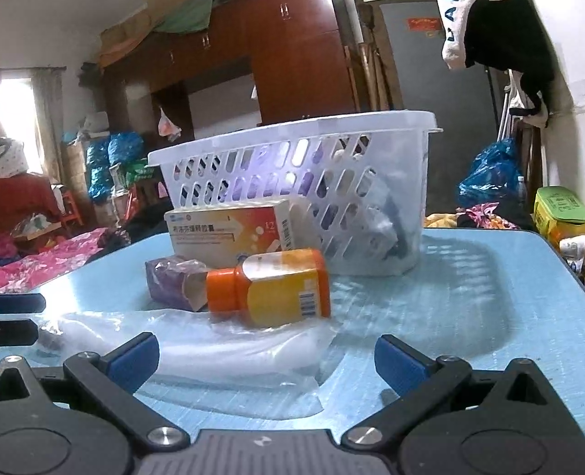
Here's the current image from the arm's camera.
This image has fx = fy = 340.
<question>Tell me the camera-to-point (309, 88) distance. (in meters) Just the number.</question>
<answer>2.37</answer>
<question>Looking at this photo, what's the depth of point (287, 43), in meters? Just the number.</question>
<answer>2.31</answer>
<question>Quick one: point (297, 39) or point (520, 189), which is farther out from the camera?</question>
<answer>point (297, 39)</answer>
